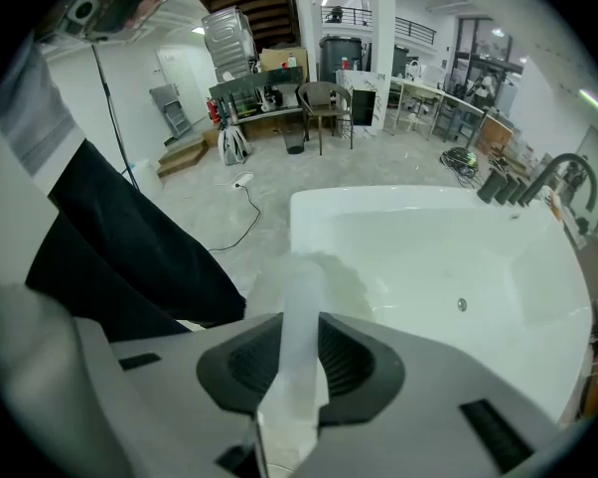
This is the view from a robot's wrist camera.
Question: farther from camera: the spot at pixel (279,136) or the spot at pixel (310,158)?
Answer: spot at pixel (279,136)

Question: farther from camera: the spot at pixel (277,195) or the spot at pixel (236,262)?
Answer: spot at pixel (277,195)

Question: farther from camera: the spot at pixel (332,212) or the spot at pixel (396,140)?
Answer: spot at pixel (396,140)

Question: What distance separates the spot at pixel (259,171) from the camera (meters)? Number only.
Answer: 1.38

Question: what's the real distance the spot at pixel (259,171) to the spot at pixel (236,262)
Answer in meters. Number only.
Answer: 0.96

